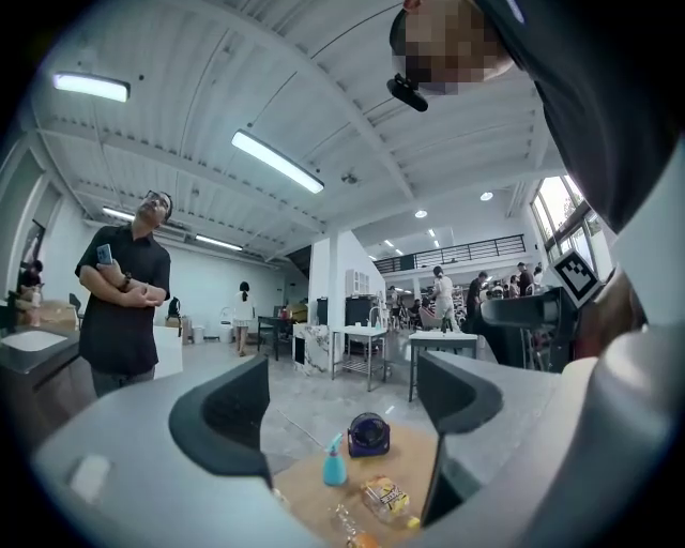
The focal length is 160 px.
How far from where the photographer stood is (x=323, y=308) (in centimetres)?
323.1

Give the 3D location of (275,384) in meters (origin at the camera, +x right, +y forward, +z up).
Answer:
(-0.930, 1.840, -1.465)

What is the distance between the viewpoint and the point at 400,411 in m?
1.307

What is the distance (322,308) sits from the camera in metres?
3.242

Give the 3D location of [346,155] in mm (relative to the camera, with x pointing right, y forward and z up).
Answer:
(18, 1713, 1479)

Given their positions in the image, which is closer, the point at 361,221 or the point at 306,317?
the point at 361,221

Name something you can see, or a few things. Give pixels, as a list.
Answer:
- desk fan [368, 435]

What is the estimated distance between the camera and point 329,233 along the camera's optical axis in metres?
3.172

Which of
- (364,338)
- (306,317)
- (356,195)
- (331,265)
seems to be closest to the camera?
(364,338)

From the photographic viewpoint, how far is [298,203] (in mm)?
2662

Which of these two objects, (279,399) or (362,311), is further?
(362,311)

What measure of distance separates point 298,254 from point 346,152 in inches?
128.75

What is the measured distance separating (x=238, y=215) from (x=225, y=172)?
1.219 metres

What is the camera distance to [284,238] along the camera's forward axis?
400.3cm

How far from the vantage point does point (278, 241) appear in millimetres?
4201

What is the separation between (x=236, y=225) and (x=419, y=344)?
163.76 inches

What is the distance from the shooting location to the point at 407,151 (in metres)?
1.590

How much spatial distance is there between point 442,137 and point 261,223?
3520mm
